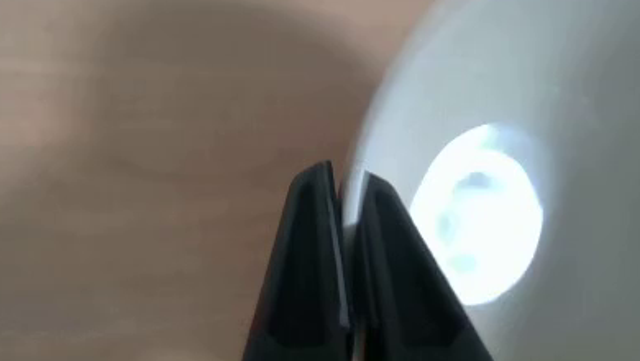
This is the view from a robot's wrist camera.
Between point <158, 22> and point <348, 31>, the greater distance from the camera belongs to point <348, 31>.
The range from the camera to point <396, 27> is 25.4 cm.
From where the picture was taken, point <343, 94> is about 23.0 cm away.
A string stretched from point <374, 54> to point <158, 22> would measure 9.5 cm.
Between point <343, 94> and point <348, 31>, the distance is 3.2 cm.
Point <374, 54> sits 24.5 cm from the camera.
